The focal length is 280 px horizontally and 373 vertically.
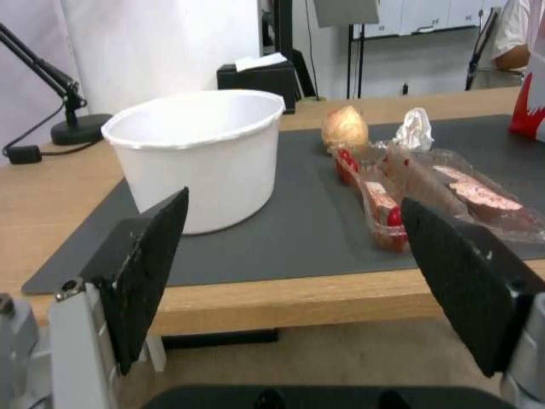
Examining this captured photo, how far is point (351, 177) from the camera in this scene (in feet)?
1.267

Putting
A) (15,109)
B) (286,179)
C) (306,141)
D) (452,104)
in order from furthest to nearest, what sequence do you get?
(15,109), (452,104), (306,141), (286,179)

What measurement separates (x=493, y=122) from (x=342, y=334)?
0.856 meters

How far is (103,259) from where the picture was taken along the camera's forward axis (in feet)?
0.277

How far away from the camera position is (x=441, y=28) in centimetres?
276.9

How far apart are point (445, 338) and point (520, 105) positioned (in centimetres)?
90.9

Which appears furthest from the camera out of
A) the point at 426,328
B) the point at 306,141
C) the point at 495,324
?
the point at 426,328

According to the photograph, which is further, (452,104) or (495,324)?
(452,104)

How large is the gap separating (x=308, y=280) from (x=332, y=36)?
2985 millimetres

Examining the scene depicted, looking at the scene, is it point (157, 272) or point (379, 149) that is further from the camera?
point (379, 149)

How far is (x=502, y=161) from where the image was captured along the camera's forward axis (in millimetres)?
411

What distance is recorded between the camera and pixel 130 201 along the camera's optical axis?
40.6 centimetres

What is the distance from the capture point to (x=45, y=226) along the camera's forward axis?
373 millimetres

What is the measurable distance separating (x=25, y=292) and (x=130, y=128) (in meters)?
0.197

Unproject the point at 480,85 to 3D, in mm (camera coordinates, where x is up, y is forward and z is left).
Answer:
(632, 1919, -1460)

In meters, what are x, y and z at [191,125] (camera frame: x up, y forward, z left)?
(0.101, 0.463, 0.136)

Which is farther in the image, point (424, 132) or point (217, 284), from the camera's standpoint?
point (424, 132)

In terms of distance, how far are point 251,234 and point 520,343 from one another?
26.7 centimetres

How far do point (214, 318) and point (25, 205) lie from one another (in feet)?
1.239

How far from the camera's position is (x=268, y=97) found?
407mm

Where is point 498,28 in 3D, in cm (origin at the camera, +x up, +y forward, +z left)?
(86.9, 178.7, -147.2)

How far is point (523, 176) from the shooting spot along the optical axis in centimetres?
37.0

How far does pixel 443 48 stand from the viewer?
294.9cm
